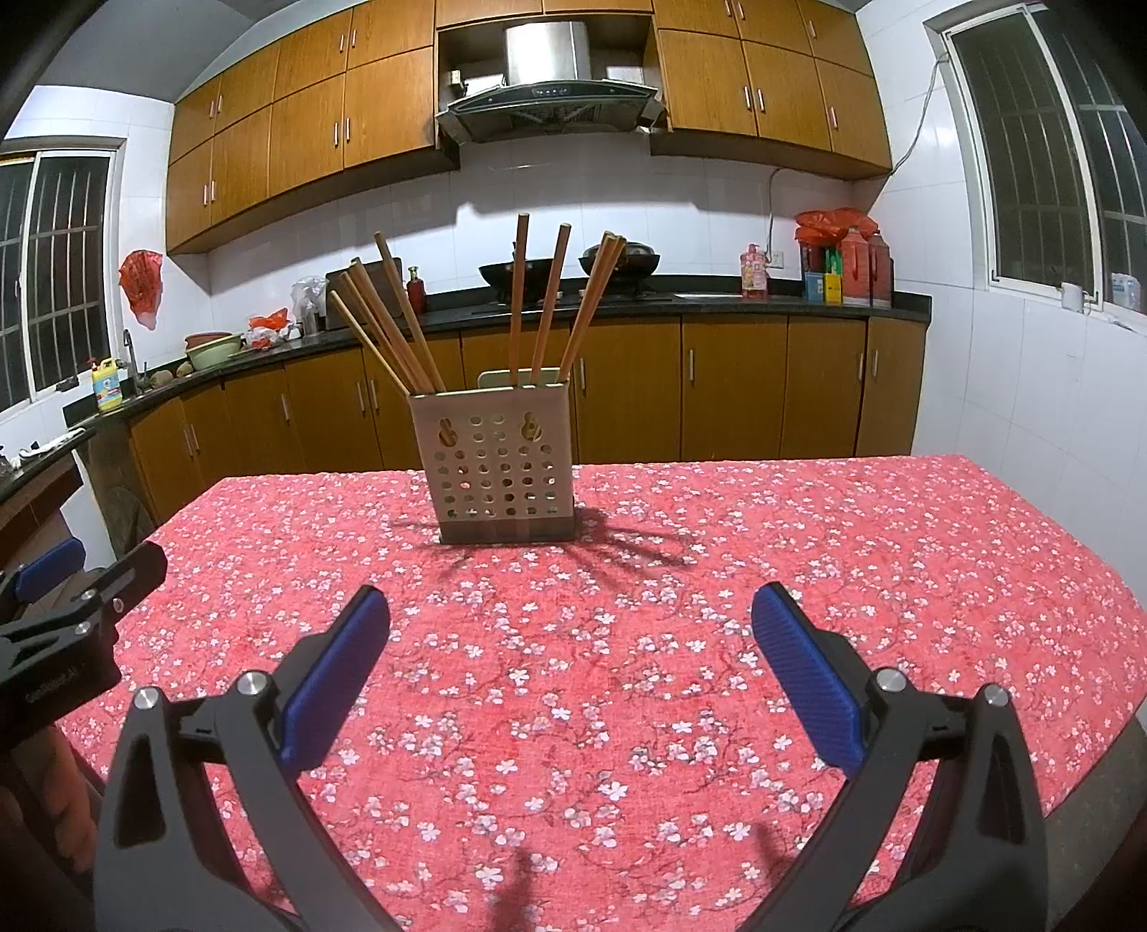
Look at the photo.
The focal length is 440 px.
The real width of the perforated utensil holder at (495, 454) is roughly 12.7cm.
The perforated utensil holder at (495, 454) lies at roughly 35.9cm from the camera.
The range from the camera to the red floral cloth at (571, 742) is 20.3cm.
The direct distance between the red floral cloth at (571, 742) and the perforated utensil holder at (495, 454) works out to 23.0cm.
